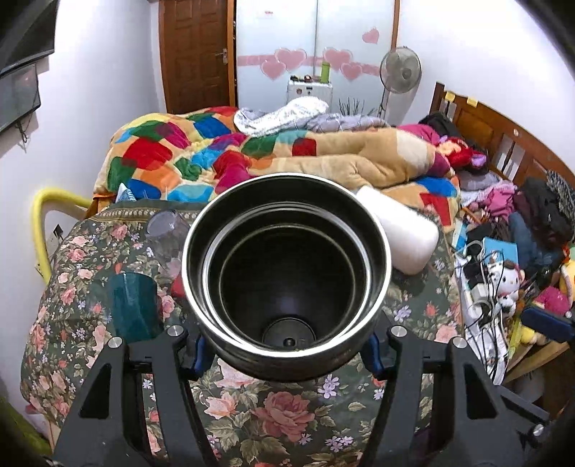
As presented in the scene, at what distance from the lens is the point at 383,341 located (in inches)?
2.81

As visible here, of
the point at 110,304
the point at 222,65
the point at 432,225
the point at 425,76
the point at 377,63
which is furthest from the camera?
the point at 222,65

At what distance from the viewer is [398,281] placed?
29.2 centimetres

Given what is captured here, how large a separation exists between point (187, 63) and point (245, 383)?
288.8cm

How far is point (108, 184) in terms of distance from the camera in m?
0.569

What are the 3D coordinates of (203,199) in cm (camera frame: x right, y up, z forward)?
(-21.5, 8.3, 53.4)

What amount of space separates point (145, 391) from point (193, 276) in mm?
244

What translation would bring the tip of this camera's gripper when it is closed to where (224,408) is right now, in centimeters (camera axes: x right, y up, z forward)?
(-6.9, -15.9, 4.6)

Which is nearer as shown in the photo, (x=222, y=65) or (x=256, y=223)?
(x=256, y=223)

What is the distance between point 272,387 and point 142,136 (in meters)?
0.815

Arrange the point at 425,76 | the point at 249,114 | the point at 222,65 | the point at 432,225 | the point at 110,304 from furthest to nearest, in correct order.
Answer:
the point at 222,65, the point at 425,76, the point at 249,114, the point at 432,225, the point at 110,304

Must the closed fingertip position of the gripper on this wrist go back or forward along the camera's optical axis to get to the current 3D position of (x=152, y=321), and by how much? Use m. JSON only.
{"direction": "forward", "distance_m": 0.079}

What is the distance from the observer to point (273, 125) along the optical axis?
2.760 feet

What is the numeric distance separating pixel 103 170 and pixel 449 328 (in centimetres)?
104.5

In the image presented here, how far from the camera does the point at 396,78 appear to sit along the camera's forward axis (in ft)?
4.115

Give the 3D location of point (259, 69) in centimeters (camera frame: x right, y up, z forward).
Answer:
(-25.3, 146.1, 159.2)

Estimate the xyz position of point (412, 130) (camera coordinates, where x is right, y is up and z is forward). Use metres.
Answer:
(0.776, 0.633, 1.117)

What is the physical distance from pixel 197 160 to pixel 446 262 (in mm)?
795

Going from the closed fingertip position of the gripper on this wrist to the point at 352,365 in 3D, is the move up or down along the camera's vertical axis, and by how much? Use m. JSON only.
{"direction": "down", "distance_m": 0.120}

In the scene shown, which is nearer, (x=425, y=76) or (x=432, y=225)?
(x=432, y=225)

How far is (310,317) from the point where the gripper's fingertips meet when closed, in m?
0.023

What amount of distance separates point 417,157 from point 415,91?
1444 mm

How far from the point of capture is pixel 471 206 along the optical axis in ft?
2.542

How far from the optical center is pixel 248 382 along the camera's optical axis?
201mm

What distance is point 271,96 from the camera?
5.875ft

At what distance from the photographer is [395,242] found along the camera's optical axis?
10.46 inches

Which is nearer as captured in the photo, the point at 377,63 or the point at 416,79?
the point at 416,79
